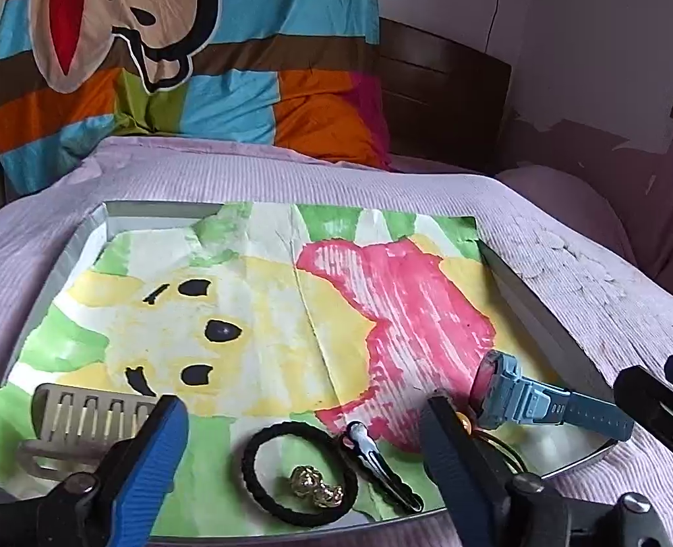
- Depth-wise, point x=586, y=148 or point x=474, y=35: which comes first?
- point x=586, y=148
- From the camera, how far is point x=161, y=450?
- 3.3 in
- Estimate the distance that separates the tray near x=538, y=323 and point x=68, y=252.
- 14.0 in
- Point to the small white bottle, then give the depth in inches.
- not in frame
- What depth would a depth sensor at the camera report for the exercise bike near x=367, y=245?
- not in frame
